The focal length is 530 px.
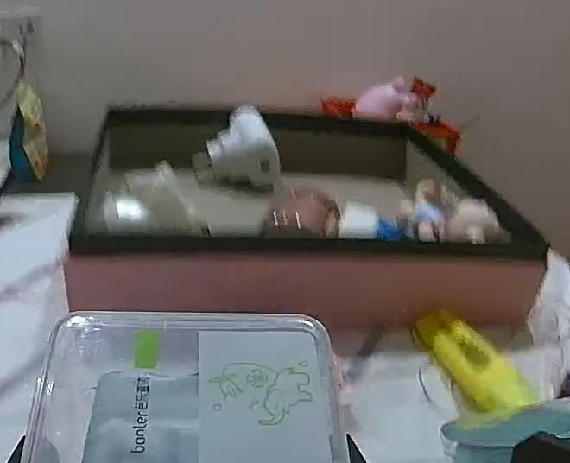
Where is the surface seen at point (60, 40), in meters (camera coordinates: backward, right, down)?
(-1.187, -0.532, -0.497)

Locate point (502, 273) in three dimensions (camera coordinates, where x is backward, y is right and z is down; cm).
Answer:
(-29.4, 12.9, 2.0)

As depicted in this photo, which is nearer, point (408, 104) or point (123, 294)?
point (123, 294)

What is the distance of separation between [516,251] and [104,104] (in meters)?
1.210

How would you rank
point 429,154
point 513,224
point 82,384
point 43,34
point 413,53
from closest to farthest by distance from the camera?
point 82,384, point 513,224, point 429,154, point 43,34, point 413,53

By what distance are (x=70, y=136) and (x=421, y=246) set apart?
123.9cm

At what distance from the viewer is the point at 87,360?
0.295 feet

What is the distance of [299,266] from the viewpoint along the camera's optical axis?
0.264 metres

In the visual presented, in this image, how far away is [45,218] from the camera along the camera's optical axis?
35.9cm

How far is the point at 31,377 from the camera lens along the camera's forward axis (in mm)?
220

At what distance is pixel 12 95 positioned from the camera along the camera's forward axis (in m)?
1.194

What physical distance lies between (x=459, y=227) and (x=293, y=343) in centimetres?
24.7

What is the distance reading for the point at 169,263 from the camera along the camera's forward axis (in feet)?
0.814

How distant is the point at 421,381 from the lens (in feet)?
0.847

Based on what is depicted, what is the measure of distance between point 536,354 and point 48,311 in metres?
0.285

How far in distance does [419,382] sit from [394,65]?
131.3 cm

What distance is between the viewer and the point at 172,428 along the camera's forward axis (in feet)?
0.270

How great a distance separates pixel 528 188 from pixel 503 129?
25.8cm

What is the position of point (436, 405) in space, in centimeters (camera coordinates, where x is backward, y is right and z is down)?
(-24.4, 7.7, 8.2)

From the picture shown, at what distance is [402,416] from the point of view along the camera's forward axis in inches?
9.29

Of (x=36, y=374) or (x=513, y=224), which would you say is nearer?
(x=36, y=374)

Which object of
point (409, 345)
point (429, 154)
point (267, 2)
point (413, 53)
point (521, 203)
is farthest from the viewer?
point (521, 203)
